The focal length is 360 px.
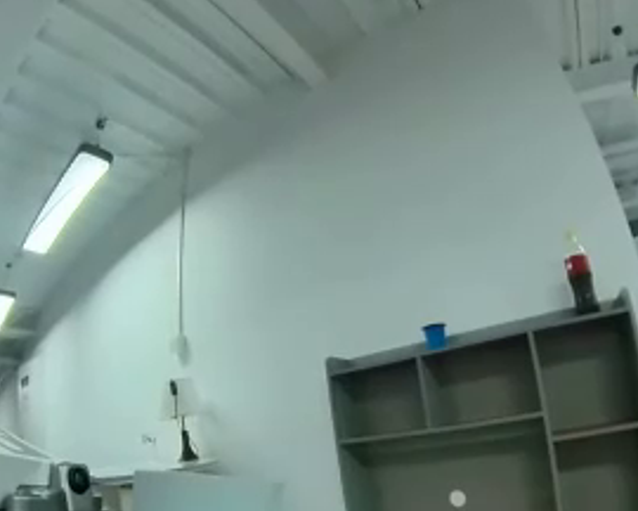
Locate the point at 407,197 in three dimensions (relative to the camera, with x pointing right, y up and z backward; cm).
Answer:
(30.3, 21.2, -127.1)

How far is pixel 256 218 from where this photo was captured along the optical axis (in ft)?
5.747

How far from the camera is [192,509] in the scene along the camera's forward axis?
126mm

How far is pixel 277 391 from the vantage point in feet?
4.432

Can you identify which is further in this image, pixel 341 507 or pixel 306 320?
pixel 306 320

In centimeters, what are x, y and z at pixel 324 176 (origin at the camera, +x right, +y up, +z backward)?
(2.0, 33.0, -156.1)

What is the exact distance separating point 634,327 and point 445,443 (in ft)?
2.023

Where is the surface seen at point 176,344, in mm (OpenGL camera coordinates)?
(-759, -425, -1847)

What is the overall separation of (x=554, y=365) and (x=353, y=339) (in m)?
0.667

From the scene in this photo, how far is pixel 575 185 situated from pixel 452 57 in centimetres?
78.2

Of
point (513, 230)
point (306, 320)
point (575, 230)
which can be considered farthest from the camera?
point (306, 320)

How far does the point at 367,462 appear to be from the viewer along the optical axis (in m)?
1.011

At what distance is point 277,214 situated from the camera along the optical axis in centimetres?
166.5

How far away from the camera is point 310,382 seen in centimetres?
126.6

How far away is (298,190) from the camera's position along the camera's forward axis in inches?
64.19

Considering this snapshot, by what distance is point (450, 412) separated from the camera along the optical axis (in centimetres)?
91.5

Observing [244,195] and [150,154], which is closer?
[244,195]

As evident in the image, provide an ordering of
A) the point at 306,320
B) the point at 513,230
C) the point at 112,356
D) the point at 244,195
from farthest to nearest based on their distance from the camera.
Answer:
1. the point at 112,356
2. the point at 244,195
3. the point at 306,320
4. the point at 513,230

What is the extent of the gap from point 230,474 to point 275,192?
127.0 cm

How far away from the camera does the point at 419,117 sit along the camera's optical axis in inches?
54.04

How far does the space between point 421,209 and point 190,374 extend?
4.416 feet

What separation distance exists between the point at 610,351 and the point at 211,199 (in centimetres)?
196.8

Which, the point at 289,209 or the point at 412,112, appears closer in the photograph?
the point at 412,112
